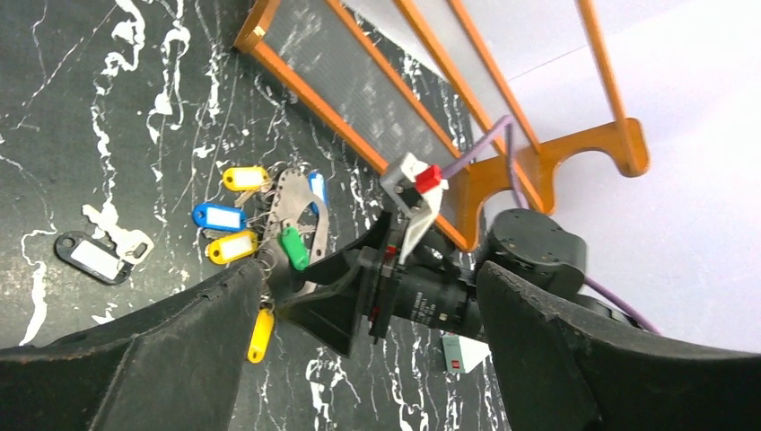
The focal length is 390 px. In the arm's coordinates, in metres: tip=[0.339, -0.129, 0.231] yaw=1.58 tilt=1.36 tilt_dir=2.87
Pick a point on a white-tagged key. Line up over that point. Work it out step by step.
White-tagged key: at (133, 242)
Where the gripper would land: (128, 308)
Offset right in the image ≈ -0.007 m
Offset up in the image ≈ 0.046 m
Image right, in the arm's axes = (cos(yaw), sin(yaw)) = (cos(1.58), sin(1.58)) = (-0.009, 1.000)
Image up, in the arm's axes = (-sin(yaw), cos(yaw)) = (-1.000, -0.009)
Move = offset right * image right + offset up * image up = -0.007 * (-0.009, 1.000) + 0.046 * (-1.000, -0.009) = (-0.046, -0.007) m
Goal = tip + move = (0.339, -0.129) + (-0.046, -0.007) = (0.293, -0.136) m
Length of the move = sqrt((-0.046)^2 + (-0.007)^2) = 0.047 m
Lined up before the move (within 0.02 m)? 0.047 >= 0.02, so no
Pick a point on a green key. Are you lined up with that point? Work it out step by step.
Green key: at (292, 242)
Where the gripper would land: (128, 308)
Offset right in the image ≈ 0.137 m
Offset up in the image ≈ 0.079 m
Image right, in the arm's axes = (cos(yaw), sin(yaw)) = (cos(1.58), sin(1.58)) = (-0.009, 1.000)
Image up, in the arm's axes = (-sin(yaw), cos(yaw)) = (-1.000, -0.009)
Move = offset right * image right + offset up * image up = 0.137 * (-0.009, 1.000) + 0.079 * (-1.000, -0.009) = (-0.080, 0.136) m
Goal = tip + move = (0.339, -0.129) + (-0.080, 0.136) = (0.259, 0.007) m
Length of the move = sqrt((-0.080)^2 + 0.136^2) = 0.158 m
Lined up (within 0.02 m)? 0.158 >= 0.02, so no
